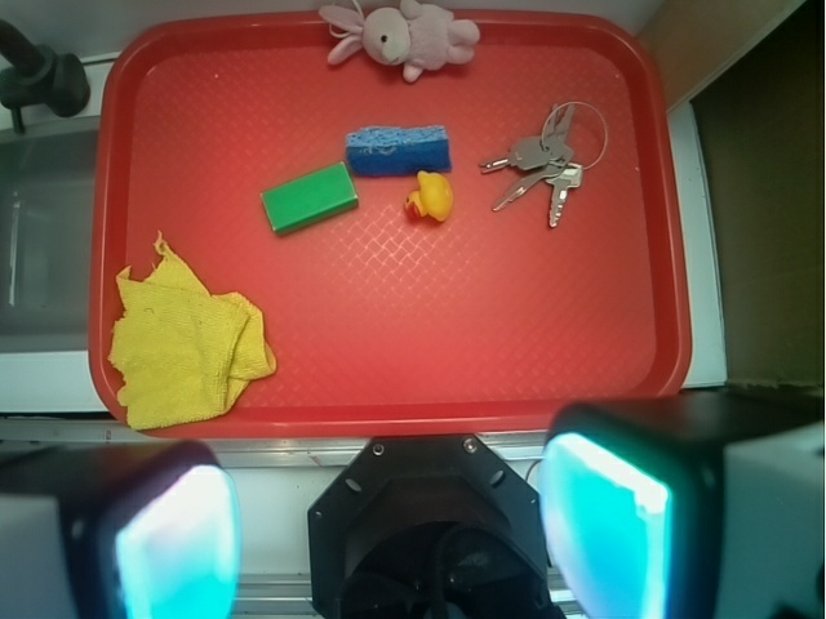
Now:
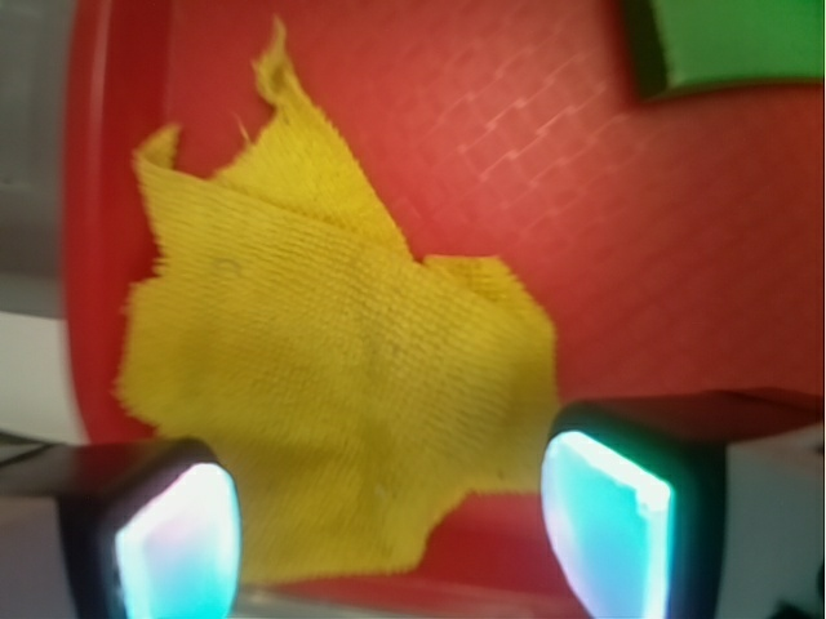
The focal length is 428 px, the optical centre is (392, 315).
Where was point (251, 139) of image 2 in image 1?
[155, 267]
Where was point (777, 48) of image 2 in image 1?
[304, 211]
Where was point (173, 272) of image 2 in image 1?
[129, 315]
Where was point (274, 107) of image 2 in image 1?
[162, 256]
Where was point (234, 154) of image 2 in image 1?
[150, 272]
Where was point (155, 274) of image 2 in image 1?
[123, 316]
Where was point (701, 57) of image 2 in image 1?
[280, 221]
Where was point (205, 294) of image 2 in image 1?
[141, 321]
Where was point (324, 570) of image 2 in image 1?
[188, 420]
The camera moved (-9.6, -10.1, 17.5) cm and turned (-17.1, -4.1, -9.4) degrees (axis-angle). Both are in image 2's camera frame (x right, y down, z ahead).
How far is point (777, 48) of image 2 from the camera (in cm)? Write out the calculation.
In image 1: (304, 211)
Lens distortion: too large to triangulate
Estimated depth ≈ 7.1 cm
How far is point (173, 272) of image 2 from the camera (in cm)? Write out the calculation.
In image 1: (129, 315)
Lens distortion: small
With the camera's turn undone = (129, 315) rotated by (17.1, 4.1, 9.4) degrees = (169, 144)
Shift in y = 144 − 272 = -128 px
Pixels from centre = 144 − 315 = -171 px
Depth = (focal length × move down − pixels from centre × move ahead) / shift = (428 × (-10.1) − (-171) × 17.5) / (-128) = (-4322.8 − (-2992.5)) / (-128) = -1330.3 / (-128) = 10.4 cm
